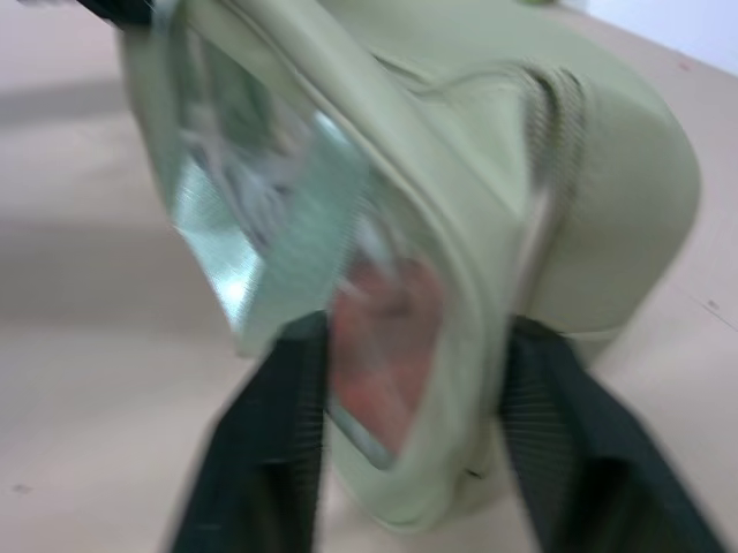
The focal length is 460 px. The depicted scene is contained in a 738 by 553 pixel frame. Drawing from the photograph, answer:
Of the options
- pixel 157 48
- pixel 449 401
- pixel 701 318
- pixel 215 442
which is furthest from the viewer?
pixel 701 318

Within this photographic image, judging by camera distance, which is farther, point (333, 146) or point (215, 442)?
point (333, 146)

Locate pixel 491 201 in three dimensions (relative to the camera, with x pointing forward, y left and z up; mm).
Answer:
(77, -21, 13)

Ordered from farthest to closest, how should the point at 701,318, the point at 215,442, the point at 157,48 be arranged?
the point at 701,318, the point at 157,48, the point at 215,442

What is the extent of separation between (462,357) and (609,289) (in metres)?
0.045

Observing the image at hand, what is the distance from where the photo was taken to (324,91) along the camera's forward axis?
3.38 inches

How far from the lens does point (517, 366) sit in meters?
0.075

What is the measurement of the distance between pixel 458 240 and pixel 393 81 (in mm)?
37

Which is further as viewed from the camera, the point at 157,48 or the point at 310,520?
the point at 157,48

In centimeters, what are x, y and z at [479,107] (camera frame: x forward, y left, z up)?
(8.4, -2.1, 3.2)

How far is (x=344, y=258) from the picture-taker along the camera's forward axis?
101mm

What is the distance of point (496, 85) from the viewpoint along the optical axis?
0.083 meters

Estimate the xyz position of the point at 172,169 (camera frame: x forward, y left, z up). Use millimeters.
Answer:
(186, 79, 45)

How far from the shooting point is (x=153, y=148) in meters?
0.190

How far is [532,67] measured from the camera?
0.083 m

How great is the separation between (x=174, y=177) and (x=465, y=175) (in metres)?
0.146

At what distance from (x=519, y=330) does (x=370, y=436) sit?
0.066 metres

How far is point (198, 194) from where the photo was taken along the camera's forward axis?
0.599 ft

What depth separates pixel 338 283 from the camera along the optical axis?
0.121 meters

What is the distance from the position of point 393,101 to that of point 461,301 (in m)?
0.039

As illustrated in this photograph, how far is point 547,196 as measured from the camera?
85mm

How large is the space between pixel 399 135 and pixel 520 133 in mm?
22

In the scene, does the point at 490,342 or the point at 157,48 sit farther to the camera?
the point at 157,48
